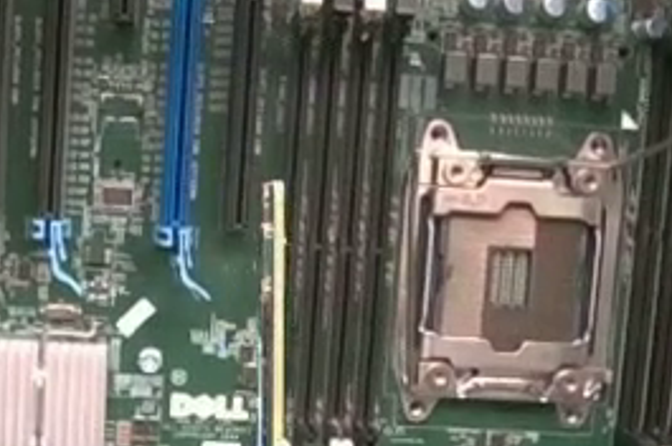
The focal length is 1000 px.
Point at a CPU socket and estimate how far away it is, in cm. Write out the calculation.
Position in the image: (510, 239)
Edges: (500, 402), (517, 157)
Apparent size = √((517 − 500)² + (402 − 157)²) = 246 px
Physical size ≈ 8.4 cm
Distance from the camera = focal length × physical size ÷ apparent size = 1000 × 8.4 ÷ 246 = 34.1 cm
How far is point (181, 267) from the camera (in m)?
0.32
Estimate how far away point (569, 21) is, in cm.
33.7
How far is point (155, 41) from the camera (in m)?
0.33
